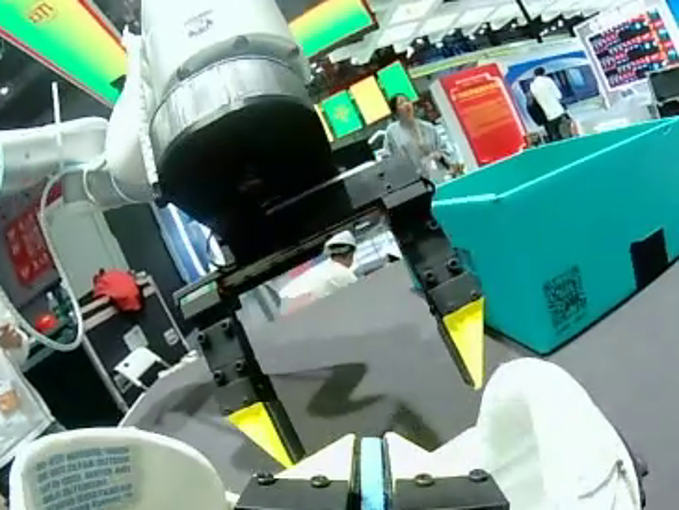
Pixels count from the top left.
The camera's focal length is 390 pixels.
The distance from the camera to point (404,36) is 25.2 ft.
The distance from the camera to point (557,509) is 0.2 ft.
In this image, the depth of point (73,92) is roughly 17.5 ft.
In camera coordinates, point (64,408) has a depth of 5.3 ft.
